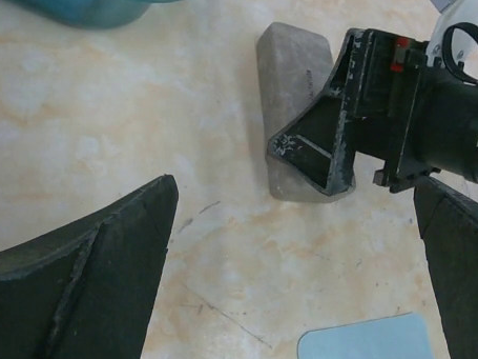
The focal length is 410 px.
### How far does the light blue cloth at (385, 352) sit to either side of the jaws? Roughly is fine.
Right by 7 centimetres.

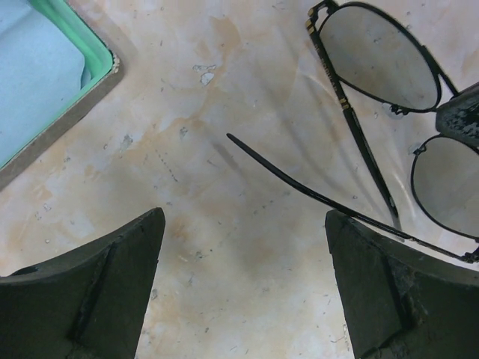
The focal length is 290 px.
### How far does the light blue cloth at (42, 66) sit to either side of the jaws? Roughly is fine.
Left by 11 centimetres.

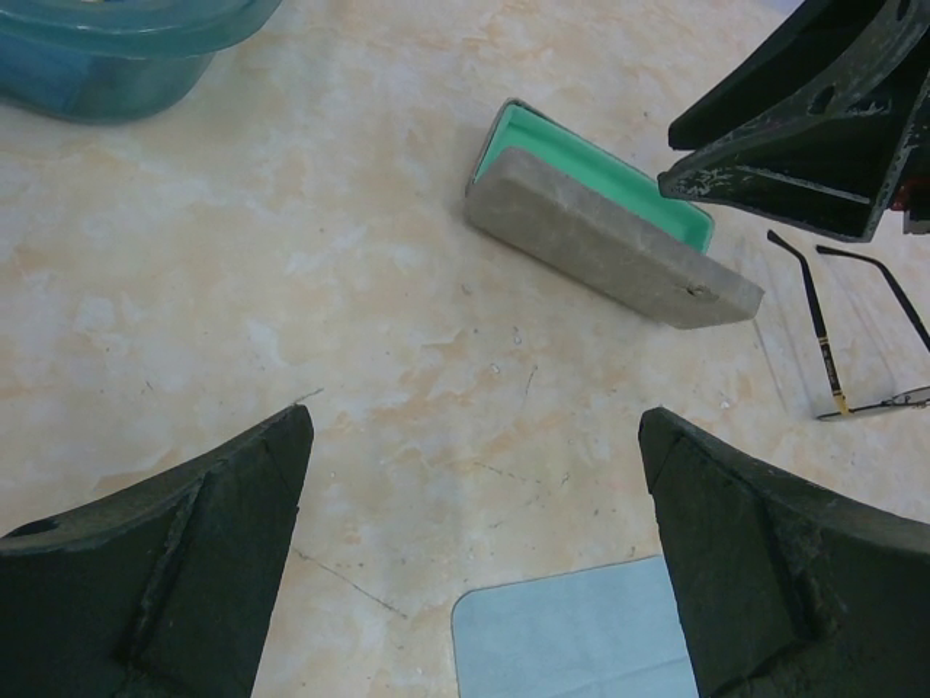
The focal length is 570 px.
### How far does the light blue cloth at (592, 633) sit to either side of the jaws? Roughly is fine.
Right by 6 centimetres.

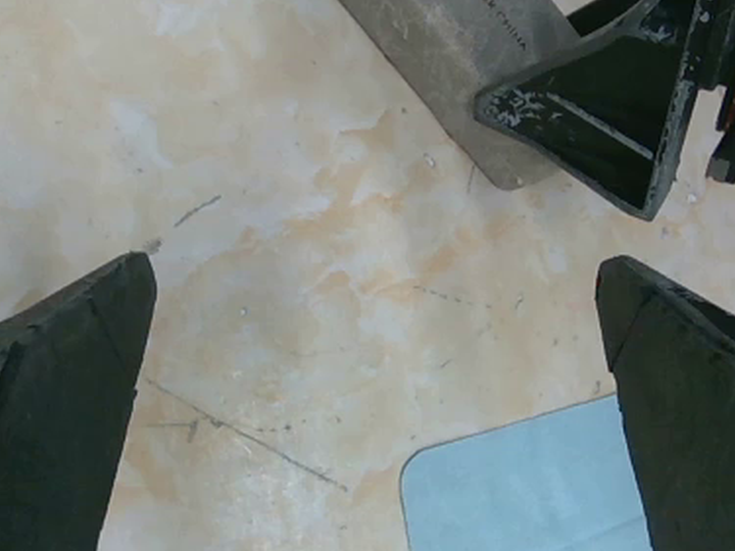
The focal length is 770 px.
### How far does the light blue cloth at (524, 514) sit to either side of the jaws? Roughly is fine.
Right by 6 centimetres.

